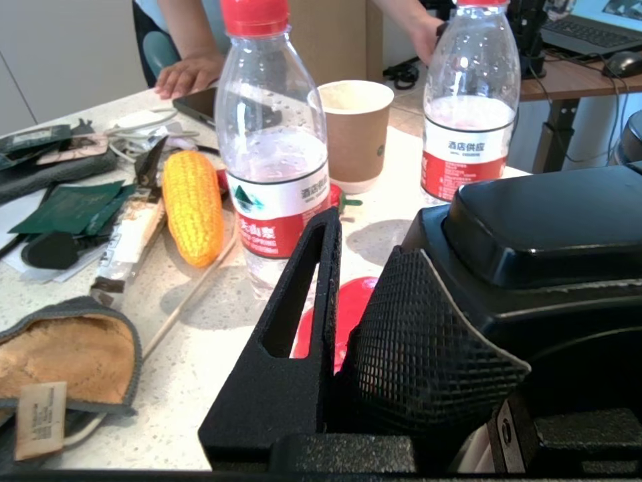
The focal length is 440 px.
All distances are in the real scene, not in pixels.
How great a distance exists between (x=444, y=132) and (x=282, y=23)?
132 millimetres

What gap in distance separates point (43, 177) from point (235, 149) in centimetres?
33.1

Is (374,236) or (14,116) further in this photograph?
(14,116)

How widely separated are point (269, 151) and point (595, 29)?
1.209 meters

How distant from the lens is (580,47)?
0.980 m

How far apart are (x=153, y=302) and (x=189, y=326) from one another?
43 mm

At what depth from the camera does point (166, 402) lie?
277 mm

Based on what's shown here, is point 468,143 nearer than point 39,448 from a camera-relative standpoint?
No

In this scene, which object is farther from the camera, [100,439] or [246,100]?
[100,439]

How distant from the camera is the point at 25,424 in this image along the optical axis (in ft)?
0.779

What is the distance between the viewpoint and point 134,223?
0.372m

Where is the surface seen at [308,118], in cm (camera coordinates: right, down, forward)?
(-0.6, -6.6, 24.1)

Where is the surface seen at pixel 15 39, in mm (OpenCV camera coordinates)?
(-853, -564, 1317)

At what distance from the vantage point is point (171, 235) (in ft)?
1.345

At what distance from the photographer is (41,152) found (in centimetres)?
50.5

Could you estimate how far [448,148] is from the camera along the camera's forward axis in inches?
11.76

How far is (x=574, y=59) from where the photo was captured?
95.8 cm

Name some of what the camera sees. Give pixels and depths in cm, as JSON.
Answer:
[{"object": "paper cup", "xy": [354, 133], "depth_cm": 39.8}, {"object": "corn cob", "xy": [191, 205], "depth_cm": 37.5}]
